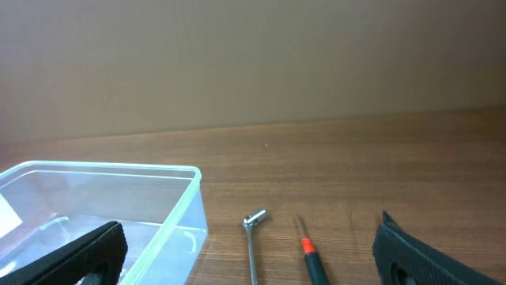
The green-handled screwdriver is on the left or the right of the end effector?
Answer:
right
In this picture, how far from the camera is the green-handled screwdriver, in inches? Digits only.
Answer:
11.0
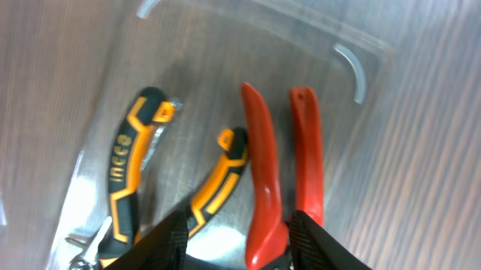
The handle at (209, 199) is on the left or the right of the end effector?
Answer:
left
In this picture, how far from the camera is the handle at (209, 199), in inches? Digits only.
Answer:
5.3
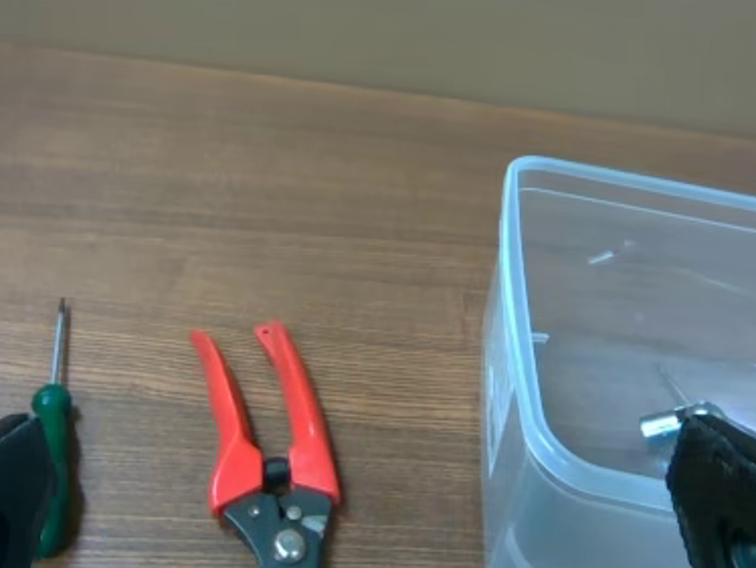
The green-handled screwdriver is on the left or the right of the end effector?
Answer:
left
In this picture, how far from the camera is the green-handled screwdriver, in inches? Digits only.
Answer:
10.8
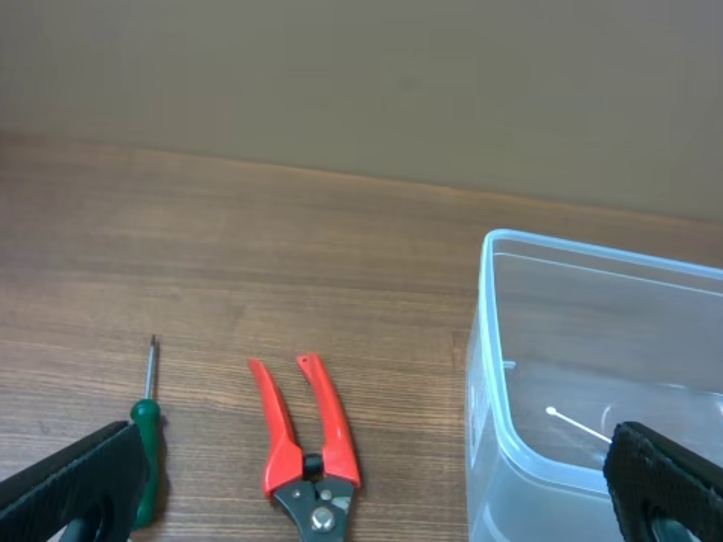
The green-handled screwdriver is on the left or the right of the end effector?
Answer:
left
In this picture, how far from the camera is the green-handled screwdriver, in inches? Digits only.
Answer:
10.8
